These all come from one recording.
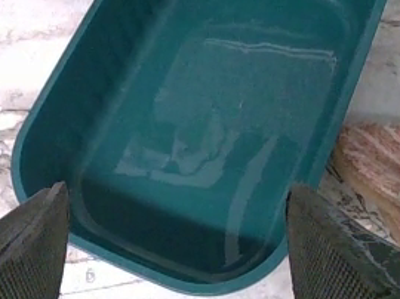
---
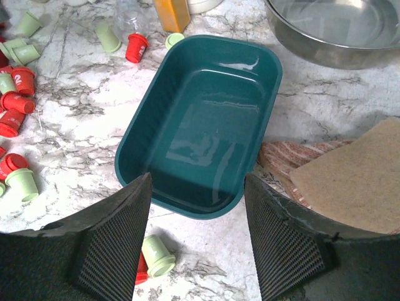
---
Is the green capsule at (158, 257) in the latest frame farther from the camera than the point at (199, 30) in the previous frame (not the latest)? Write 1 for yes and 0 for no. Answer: 0
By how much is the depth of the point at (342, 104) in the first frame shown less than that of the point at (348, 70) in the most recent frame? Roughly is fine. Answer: 0.07 m
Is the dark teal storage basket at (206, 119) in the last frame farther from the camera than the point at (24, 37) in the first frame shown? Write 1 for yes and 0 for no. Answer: 0
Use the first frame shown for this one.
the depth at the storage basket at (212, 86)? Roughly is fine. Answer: 0.39 m
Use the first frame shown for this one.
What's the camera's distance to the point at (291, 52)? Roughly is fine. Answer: 0.40 m
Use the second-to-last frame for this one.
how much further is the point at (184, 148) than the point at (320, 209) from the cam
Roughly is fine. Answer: 0.26 m
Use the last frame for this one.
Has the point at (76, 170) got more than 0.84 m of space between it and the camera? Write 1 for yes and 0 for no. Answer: 0
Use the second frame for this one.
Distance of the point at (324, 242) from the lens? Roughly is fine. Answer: 0.05 m
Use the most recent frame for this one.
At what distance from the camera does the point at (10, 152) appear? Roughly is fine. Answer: 0.42 m
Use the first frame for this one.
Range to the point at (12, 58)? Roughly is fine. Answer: 0.43 m
